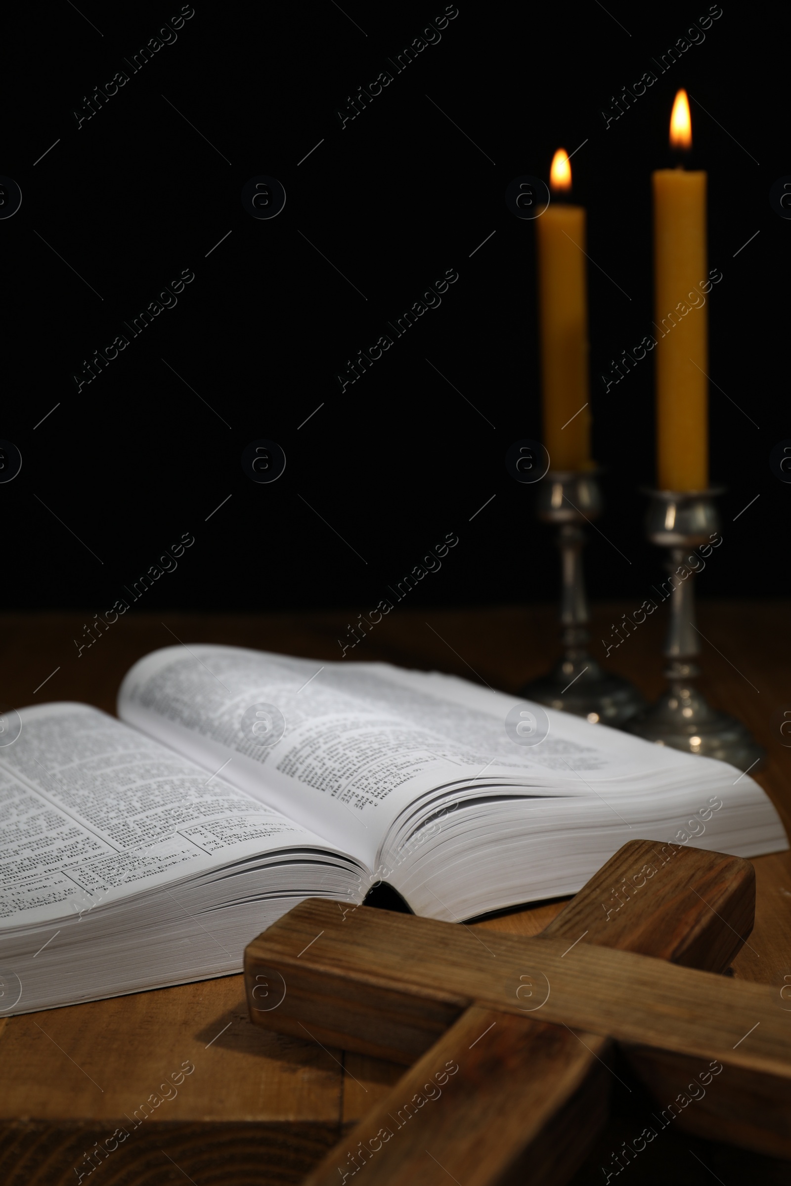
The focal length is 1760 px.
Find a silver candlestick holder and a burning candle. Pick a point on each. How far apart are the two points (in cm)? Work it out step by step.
Silver candlestick holder: at (682, 639), depth: about 70.3 cm
Burning candle: at (681, 315), depth: about 67.6 cm
Offset across the image: about 12.6 cm
Depth offset = 70.3 - 67.6 = 2.7 cm
Total distance = sqrt(offset across the image^2 + depth offset^2) = sqrt(12.6^2 + 2.7^2) = 12.9 cm
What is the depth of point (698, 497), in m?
0.685
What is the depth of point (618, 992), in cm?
47.4
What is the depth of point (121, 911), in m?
0.534
